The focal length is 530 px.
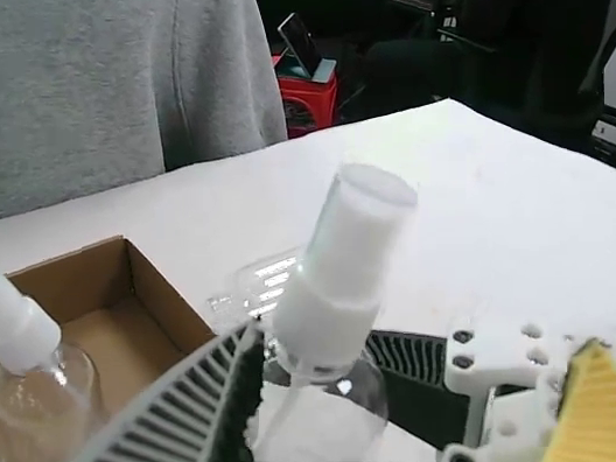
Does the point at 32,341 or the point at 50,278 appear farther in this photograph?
the point at 50,278

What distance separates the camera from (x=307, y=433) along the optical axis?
0.418 ft

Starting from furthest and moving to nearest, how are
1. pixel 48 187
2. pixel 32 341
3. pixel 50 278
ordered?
pixel 48 187
pixel 50 278
pixel 32 341

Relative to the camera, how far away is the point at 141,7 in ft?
1.674

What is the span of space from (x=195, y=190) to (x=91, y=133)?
0.387 ft

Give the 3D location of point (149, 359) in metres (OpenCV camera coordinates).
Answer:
(-0.115, 0.094, 0.386)

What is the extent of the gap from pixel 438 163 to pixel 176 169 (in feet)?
1.064

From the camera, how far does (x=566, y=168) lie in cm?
67.6

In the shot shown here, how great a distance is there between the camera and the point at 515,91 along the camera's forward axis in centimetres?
160.3

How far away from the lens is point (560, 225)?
569 millimetres

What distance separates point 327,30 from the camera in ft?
7.667

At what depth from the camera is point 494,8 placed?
1.491m

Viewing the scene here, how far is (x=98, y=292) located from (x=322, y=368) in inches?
13.45

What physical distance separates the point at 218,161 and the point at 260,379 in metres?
0.530

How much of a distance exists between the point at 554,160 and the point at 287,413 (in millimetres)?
670

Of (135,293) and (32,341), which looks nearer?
(32,341)

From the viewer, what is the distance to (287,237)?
1.659 feet

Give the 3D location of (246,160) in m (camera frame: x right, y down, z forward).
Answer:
(-0.073, -0.085, 0.630)

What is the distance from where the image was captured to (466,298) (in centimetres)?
47.5

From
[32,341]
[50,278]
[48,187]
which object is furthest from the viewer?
[48,187]

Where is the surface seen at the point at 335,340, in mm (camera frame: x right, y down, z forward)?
(6, 25, 121)

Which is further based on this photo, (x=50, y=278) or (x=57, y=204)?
(x=57, y=204)

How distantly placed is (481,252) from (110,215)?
37.7 centimetres
